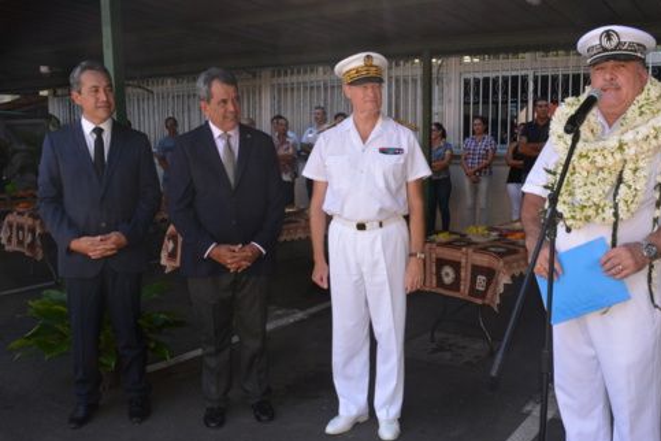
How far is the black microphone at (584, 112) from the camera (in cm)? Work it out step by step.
Edge pixels: (597, 90), (567, 133)
True span parallel to the image plane: about 16.9 cm
Apparent span = sqrt((597 - 567)^2 + (133 - 90)^2) = 52 px
Focal length: about 680 px
Depth = focal length * true span / apparent span = 680 * 16.9 / 52 = 221.0 cm
